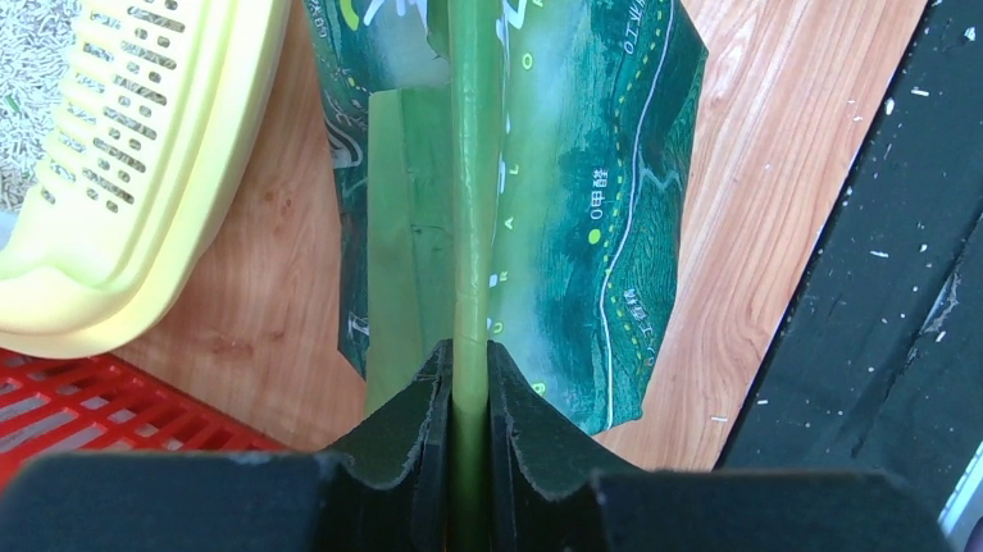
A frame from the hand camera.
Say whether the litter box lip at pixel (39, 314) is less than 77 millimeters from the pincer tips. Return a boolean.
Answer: False
